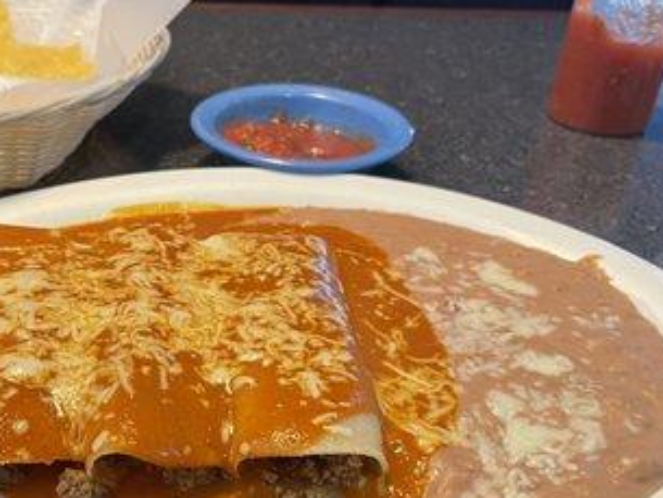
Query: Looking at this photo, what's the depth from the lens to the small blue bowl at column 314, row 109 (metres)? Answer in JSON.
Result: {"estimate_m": 0.733}
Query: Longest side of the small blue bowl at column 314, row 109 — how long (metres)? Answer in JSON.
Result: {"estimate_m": 0.120}
